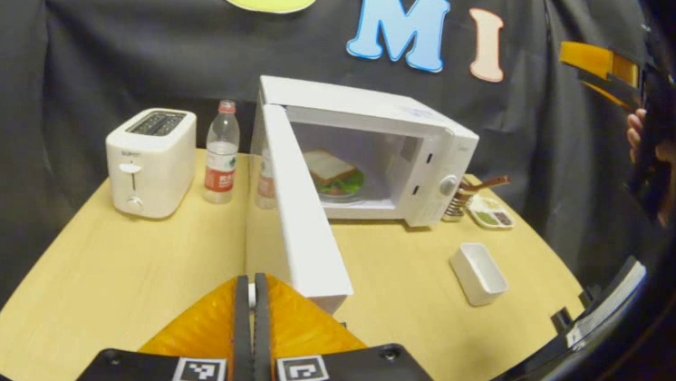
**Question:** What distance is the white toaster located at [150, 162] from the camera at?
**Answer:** 39.9 cm

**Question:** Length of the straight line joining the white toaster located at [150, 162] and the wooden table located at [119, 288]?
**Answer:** 24.1 cm

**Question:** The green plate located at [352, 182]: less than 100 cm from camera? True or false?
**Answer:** true

